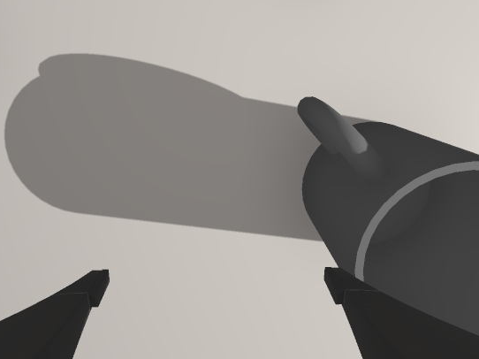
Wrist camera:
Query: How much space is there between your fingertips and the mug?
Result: Around 141 mm, I'd say.
